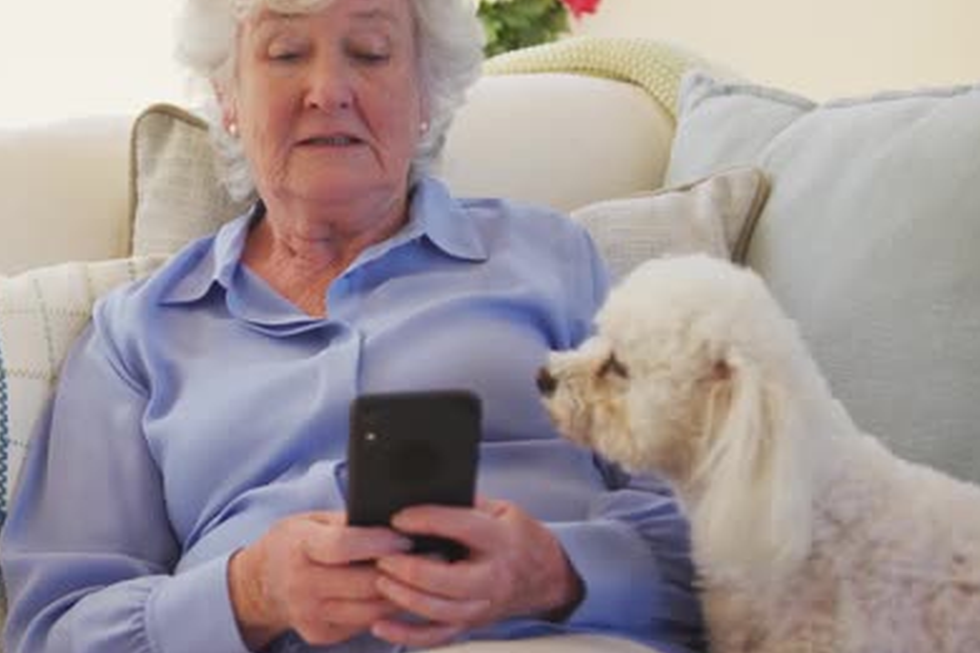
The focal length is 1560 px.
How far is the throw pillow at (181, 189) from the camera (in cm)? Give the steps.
Endpoints: (167, 104), (167, 255)
Actual span ≈ 16.8 cm
Span in the image = 255 - 104 = 151 px
Depth = focal length * actual span / span in the image = 1560 * 16.8 / 151 = 173.6 cm
